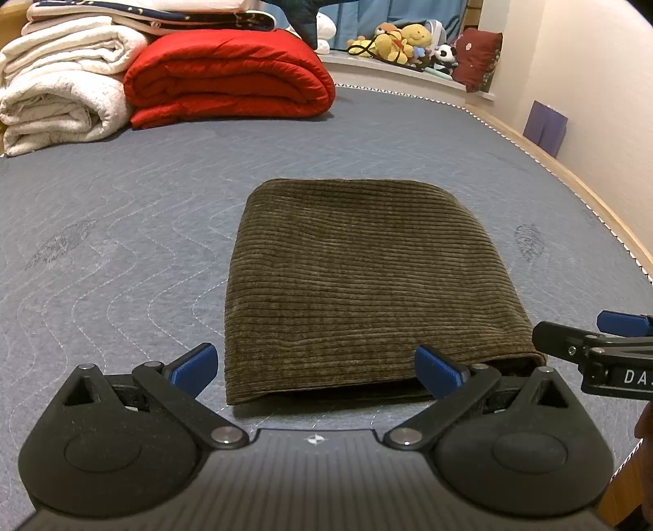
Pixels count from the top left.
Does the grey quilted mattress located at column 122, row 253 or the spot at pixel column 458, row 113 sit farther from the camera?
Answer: spot at pixel column 458, row 113
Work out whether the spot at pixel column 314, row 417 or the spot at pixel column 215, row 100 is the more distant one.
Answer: spot at pixel column 215, row 100
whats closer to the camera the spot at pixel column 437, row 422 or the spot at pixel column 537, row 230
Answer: spot at pixel column 437, row 422
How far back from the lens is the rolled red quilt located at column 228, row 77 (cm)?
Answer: 65.0
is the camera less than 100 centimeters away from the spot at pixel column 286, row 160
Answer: Yes
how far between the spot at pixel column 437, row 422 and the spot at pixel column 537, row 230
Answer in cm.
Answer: 65.2
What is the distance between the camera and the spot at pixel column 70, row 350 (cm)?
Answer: 23.9
